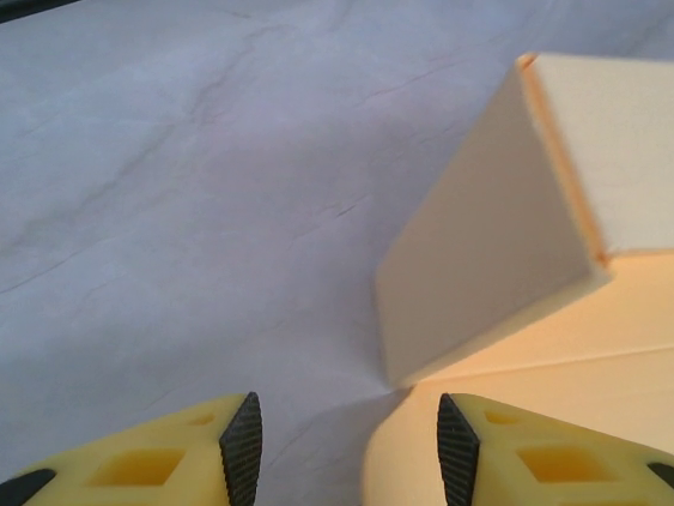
which is nearer, the surface at (250, 414) or the surface at (127, 210) -> The surface at (250, 414).
Please compute the straight-line distance between the surface at (54, 98) and the surface at (322, 258). -> 12 cm.
Estimate how far from the lens the surface at (23, 293) is. -> 15 cm.
Find which of the surface at (54, 98) and the surface at (122, 481) lies farther from the camera. -> The surface at (54, 98).
Depth estimate for the surface at (322, 258), please. -> 17 cm.
What is the Euclidean distance between the surface at (250, 414) and the surface at (23, 293)? -> 10 cm.
